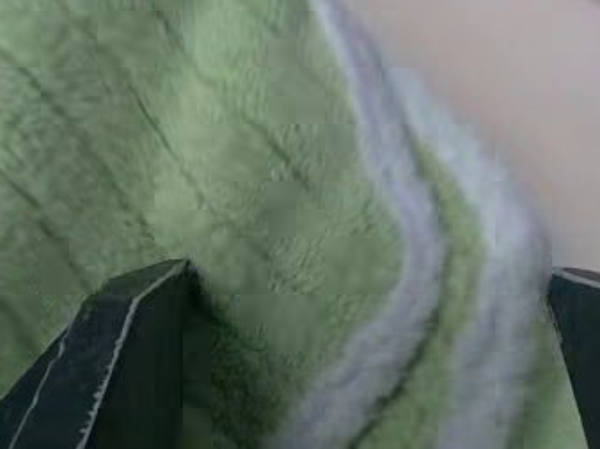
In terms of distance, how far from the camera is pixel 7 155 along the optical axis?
0.097m

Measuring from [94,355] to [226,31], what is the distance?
6.4cm

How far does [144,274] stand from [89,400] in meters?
0.018

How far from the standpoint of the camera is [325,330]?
98mm

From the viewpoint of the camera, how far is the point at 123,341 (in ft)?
0.239

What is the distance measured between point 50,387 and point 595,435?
0.064 meters

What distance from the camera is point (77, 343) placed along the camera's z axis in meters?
0.073

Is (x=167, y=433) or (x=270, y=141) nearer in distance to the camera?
(x=167, y=433)

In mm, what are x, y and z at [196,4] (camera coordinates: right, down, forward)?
(-17, -37, 117)

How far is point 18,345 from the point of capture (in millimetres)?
90

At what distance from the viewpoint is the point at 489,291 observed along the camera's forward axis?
0.340 ft

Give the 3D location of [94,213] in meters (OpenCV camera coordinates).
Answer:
(-0.029, -0.002, 0.101)

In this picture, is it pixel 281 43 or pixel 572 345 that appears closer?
pixel 572 345

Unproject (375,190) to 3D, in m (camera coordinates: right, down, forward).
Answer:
(0.012, -0.005, 0.108)

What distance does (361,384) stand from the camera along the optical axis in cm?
9.7

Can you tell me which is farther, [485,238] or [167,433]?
[485,238]

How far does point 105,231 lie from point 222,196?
17 millimetres

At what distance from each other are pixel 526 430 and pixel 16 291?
0.072m

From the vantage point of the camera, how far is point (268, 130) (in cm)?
10.8

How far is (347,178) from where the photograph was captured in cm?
10.8
